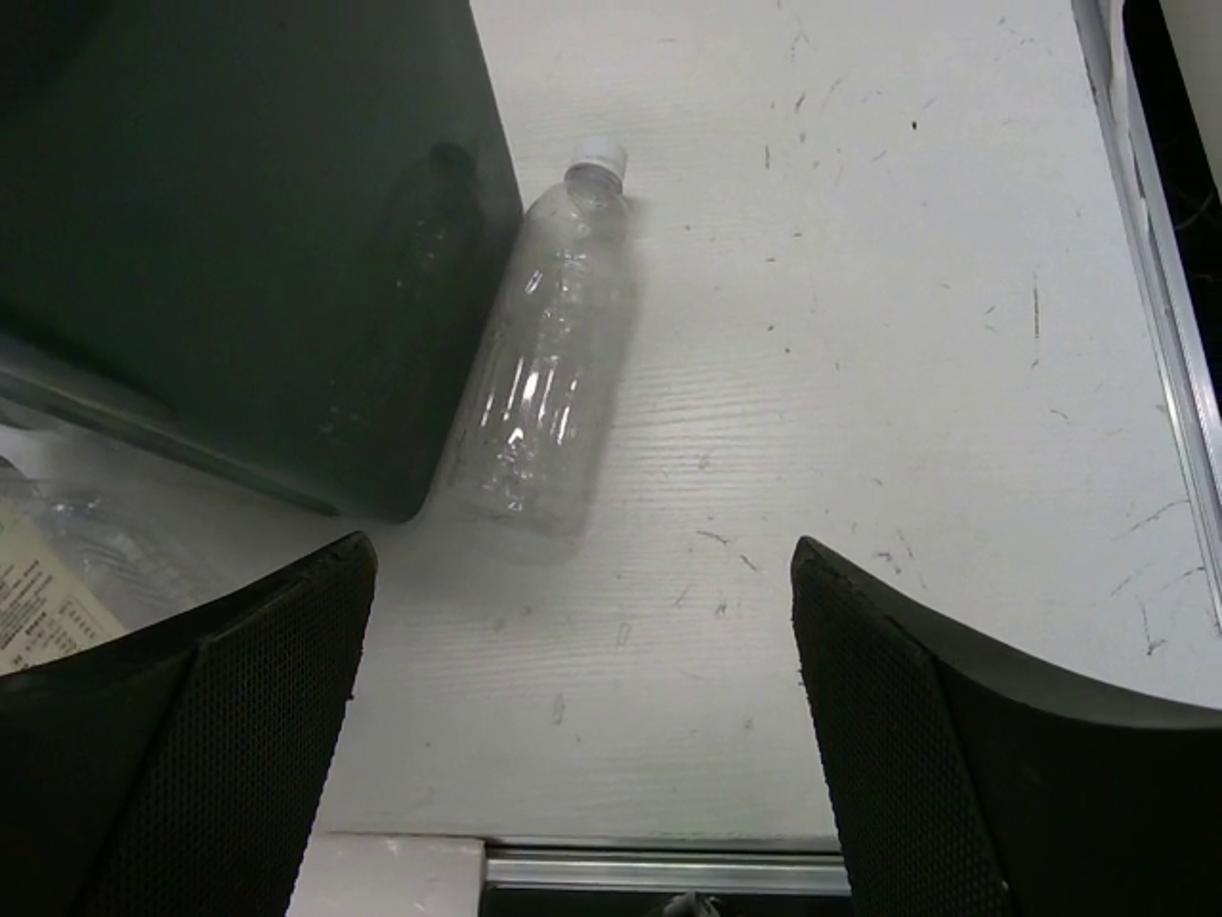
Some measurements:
Let's figure out how wide the bottle at pixel 541,392 is.
Options: 7.6cm | 3.7cm
7.6cm
How far is the bottle at pixel 541,392 from me, looking through this camera?
Options: 76.7cm | 20.0cm | 39.2cm
39.2cm
Length of the bottle at pixel 541,392 (longest side)?
Options: 21.4cm | 13.3cm
21.4cm
